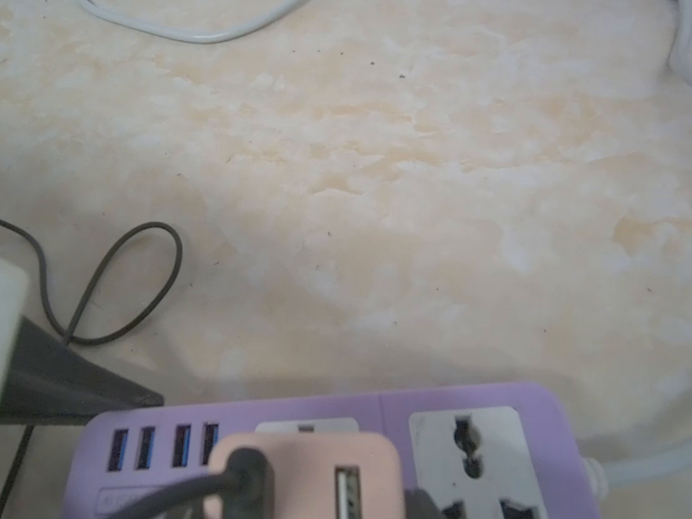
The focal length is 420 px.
<question>Would shifting the gripper to the right, as the camera sees it, shrink its sideways misalignment with the power strip at [483, 441]?</question>
<answer>yes</answer>
<question>To line up the gripper with the power strip at [483, 441], which way, right or left, should the gripper be moved in the camera's view?</question>
<answer>right</answer>
